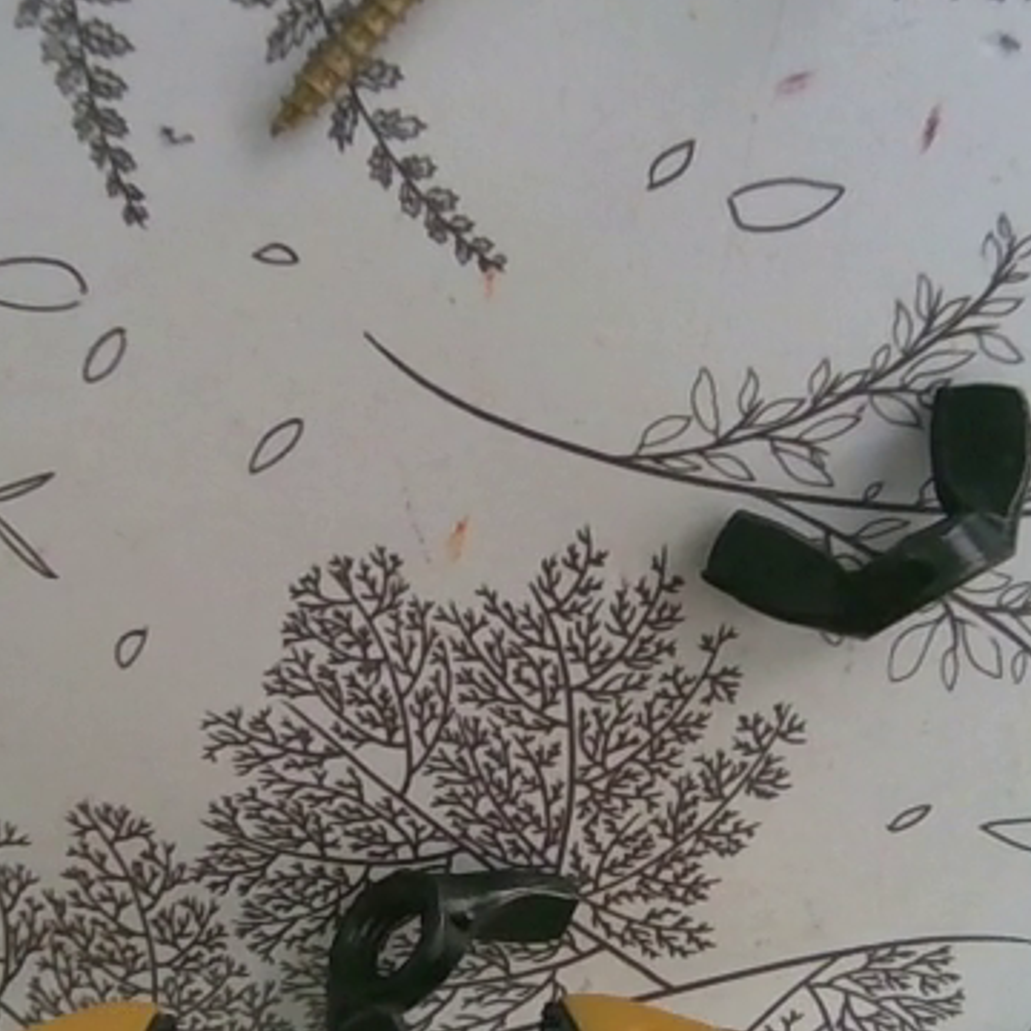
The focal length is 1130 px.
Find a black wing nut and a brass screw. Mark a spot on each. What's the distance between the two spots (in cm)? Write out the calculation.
Black wing nut: at (425, 963), depth ≈ 9.6 cm
Brass screw: at (353, 38), depth ≈ 8.3 cm
Difference in the image plane ≈ 7.2 cm
Depth difference = 9.6 − 8.3 = 1.3 cm
Straight-line distance = √(difference in the image plane² + depth difference²) = √(7.2² + 1.3²) = 7.3 cm
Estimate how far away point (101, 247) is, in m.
0.09
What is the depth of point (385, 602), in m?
0.10
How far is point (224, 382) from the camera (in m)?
0.09
